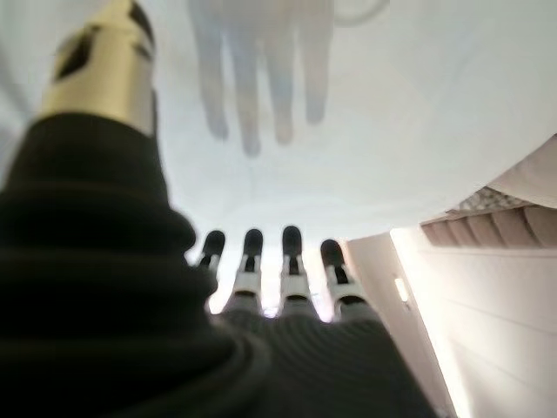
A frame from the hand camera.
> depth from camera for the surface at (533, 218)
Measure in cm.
approx. 103.8 cm
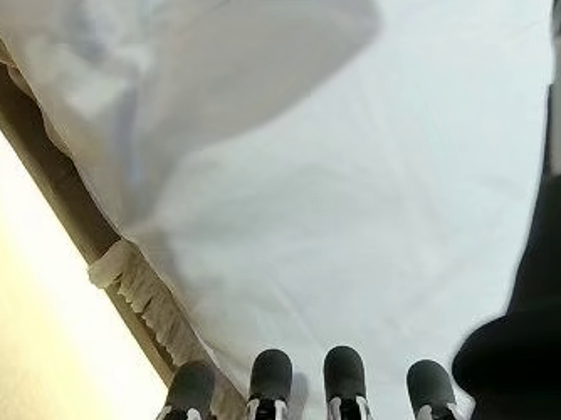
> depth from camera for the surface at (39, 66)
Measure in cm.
approx. 35.9 cm
